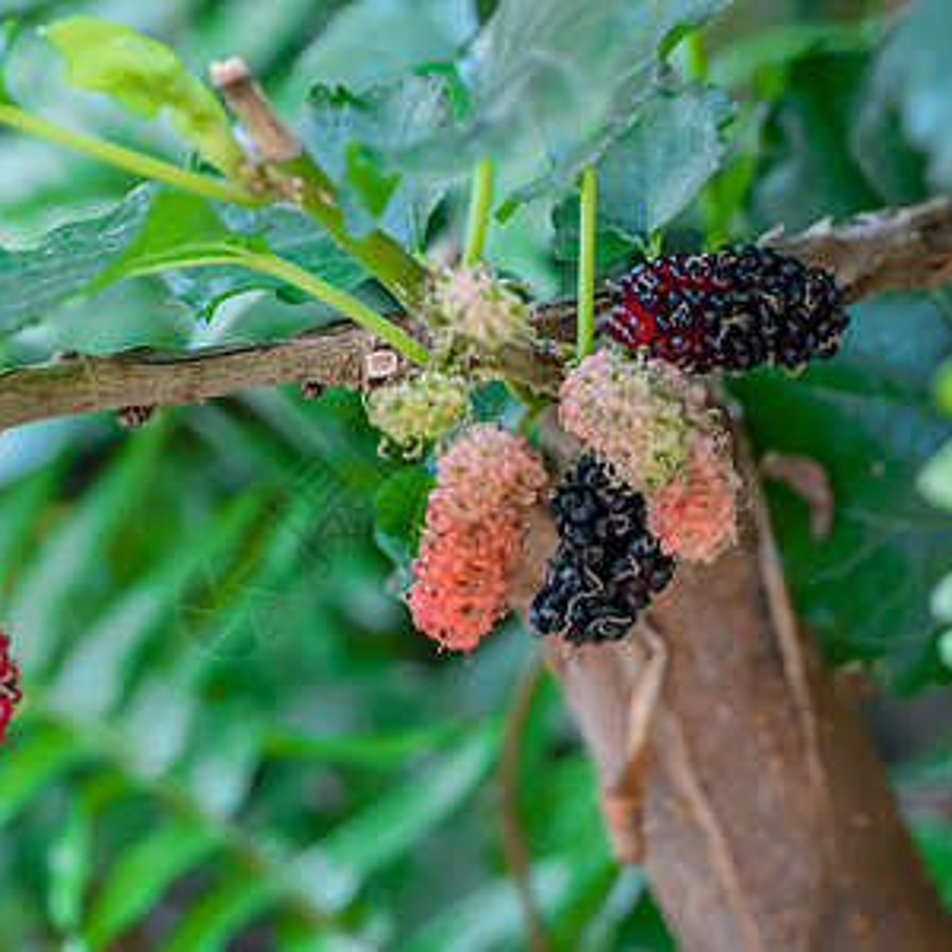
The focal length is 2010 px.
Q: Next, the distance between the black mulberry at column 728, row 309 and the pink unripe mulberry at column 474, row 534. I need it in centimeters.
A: 3.6
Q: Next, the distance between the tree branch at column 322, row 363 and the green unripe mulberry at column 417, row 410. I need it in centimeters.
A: 2.0
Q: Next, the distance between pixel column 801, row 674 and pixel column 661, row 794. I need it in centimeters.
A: 2.6
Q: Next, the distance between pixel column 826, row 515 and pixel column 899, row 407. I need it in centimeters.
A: 1.8
